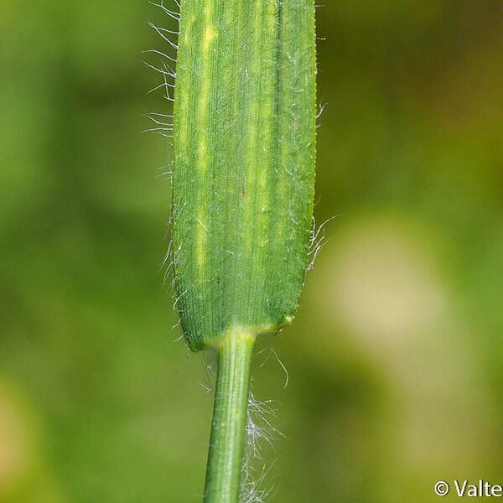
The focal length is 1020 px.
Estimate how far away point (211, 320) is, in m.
0.069
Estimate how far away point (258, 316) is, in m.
0.070
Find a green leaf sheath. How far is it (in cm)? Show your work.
Pixel: (228, 417)
Endpoints: (220, 501), (240, 330)
Size in the image = √((240 - 220)² + (501 - 330)²) = 172 px
Actual size ≈ 1.1 cm
Distance = focal length · actual size / size in the image = 1020 · 1.1 / 172 = 6.5 cm
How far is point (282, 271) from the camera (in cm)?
7.0
